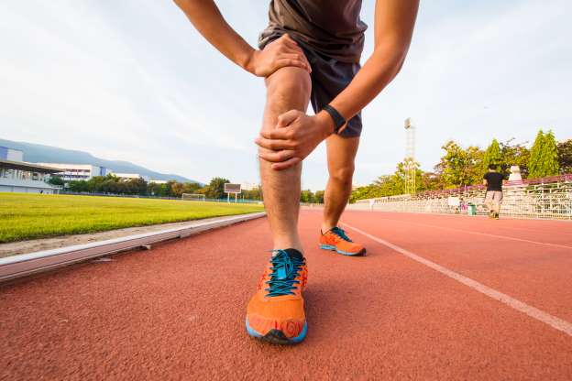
The real-world width of the orange running shoe at (280, 300) is close to 8.7 centimetres.
The depth of the orange running shoe at (280, 300) is 55.1 centimetres.
